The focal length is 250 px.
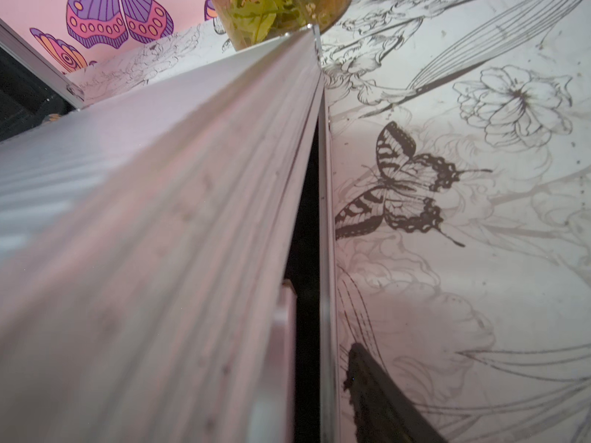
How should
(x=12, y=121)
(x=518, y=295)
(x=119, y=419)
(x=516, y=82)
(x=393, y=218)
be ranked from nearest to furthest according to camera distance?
1. (x=119, y=419)
2. (x=518, y=295)
3. (x=393, y=218)
4. (x=516, y=82)
5. (x=12, y=121)

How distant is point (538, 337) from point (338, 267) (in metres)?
0.084

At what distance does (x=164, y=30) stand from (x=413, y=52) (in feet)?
1.371

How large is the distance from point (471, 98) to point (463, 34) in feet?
0.212

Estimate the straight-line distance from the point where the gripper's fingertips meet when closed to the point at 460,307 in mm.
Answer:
91

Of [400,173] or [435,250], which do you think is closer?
[435,250]

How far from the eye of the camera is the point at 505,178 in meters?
0.146

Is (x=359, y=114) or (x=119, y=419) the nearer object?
(x=119, y=419)

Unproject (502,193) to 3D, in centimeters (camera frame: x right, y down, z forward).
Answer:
(10.7, -1.4, 14.3)

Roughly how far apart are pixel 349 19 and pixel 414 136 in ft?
0.526

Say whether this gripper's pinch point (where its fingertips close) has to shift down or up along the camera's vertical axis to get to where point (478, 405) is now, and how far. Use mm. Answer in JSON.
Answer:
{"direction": "down", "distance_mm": 19}

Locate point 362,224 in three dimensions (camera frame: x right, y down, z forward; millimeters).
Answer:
(39, 1, 154)

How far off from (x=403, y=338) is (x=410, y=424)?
0.063m

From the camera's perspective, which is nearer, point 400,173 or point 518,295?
point 518,295

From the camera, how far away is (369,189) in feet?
0.534

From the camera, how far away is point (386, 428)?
7.3cm

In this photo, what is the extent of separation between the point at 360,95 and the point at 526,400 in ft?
0.614

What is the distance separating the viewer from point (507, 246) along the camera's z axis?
5.17 inches

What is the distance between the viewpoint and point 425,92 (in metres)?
0.186

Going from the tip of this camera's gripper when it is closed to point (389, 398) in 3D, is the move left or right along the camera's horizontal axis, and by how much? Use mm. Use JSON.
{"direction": "right", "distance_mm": 35}

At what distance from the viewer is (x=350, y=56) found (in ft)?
0.740

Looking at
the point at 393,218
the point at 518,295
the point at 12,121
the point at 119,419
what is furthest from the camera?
the point at 12,121

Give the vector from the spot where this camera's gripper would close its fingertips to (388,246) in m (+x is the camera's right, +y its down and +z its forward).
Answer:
(0.060, -0.036, 0.049)

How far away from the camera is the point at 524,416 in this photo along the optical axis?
0.105 metres

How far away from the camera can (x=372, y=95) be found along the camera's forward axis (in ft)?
0.650

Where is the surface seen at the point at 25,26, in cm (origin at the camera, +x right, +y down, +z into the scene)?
(-51.2, -34.4, 41.0)

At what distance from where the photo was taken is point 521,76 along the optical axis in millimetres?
172
